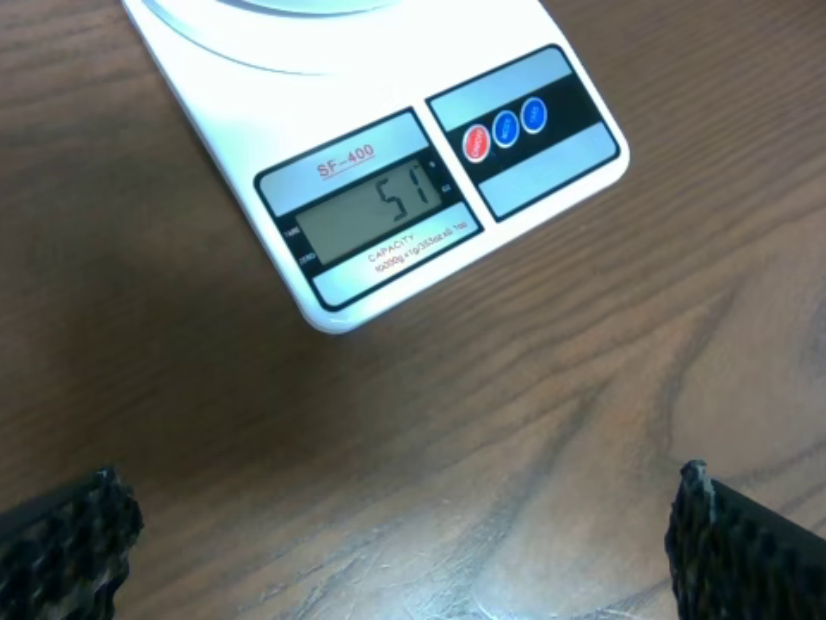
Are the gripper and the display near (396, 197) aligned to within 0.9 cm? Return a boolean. false
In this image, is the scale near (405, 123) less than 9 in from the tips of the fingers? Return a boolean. true
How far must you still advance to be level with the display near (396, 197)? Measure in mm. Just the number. 131
